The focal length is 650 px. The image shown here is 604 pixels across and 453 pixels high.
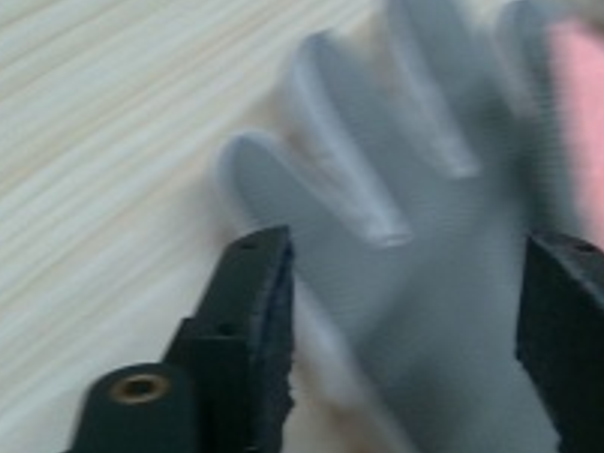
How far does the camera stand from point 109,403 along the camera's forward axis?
0.068 meters

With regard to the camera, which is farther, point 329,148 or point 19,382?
point 329,148

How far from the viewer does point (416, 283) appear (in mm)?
163

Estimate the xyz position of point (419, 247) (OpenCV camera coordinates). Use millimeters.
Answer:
(31, 6, 168)

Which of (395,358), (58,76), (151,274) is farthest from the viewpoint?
(58,76)

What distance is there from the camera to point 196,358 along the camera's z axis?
2.91 inches

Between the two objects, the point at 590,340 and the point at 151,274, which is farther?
the point at 151,274

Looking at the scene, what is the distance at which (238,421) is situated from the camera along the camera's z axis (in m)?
0.074

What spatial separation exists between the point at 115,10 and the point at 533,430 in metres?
0.181

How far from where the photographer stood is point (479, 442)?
0.125 meters

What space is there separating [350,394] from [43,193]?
0.101 metres

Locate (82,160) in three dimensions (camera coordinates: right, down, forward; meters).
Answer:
(-0.062, -0.019, 0.190)

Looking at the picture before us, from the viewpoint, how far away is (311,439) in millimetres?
152

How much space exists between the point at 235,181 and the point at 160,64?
55mm

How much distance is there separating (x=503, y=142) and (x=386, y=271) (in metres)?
0.057

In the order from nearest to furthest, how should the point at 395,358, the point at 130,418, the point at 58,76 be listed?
the point at 130,418 → the point at 395,358 → the point at 58,76

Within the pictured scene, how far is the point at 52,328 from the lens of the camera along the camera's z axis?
0.543 ft

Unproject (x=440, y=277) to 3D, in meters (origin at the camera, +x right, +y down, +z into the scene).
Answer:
(0.035, 0.013, 0.164)

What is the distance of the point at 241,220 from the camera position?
0.175 metres

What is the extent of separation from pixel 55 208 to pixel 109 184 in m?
0.015

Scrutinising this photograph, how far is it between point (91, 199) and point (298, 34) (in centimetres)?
8.6

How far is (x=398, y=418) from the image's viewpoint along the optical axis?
13.9 cm
